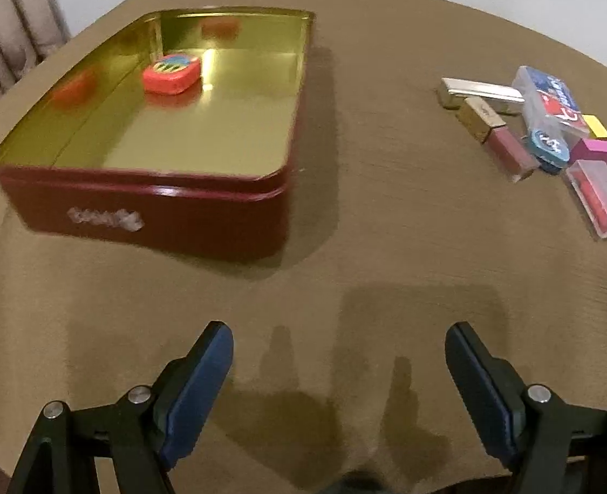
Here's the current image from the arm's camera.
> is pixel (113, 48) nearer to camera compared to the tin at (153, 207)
No
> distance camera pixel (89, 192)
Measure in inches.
Around 5.1 in
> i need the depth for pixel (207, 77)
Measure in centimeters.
Around 26.0 cm
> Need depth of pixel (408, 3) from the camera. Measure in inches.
Around 15.6 in
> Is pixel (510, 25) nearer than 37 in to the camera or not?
Yes
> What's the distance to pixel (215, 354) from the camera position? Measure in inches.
Around 3.8 in
